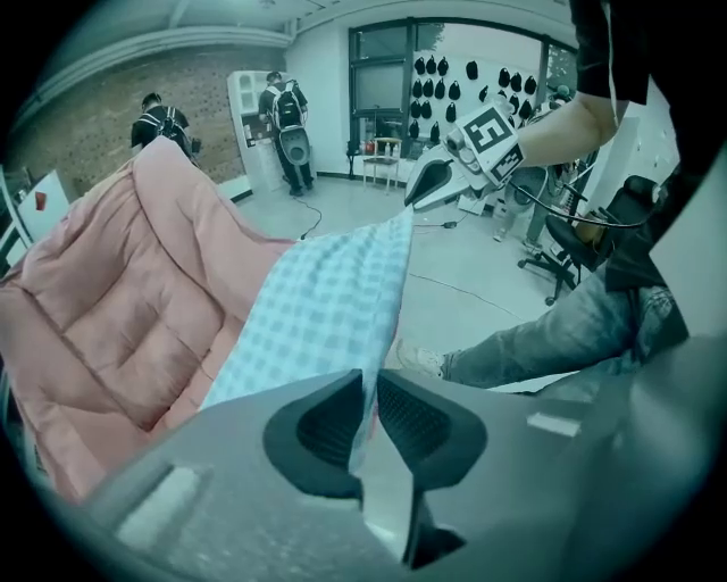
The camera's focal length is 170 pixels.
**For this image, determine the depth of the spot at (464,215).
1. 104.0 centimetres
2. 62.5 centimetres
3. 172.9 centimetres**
3

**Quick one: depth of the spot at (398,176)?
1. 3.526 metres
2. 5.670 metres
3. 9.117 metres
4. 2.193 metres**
4

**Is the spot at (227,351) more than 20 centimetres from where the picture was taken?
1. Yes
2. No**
1

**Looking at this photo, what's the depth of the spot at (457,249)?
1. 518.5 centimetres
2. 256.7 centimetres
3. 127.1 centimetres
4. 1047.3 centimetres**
3

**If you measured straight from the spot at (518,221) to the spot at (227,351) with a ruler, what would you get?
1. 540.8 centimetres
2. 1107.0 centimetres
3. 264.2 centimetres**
3

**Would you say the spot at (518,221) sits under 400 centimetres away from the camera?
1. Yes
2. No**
1

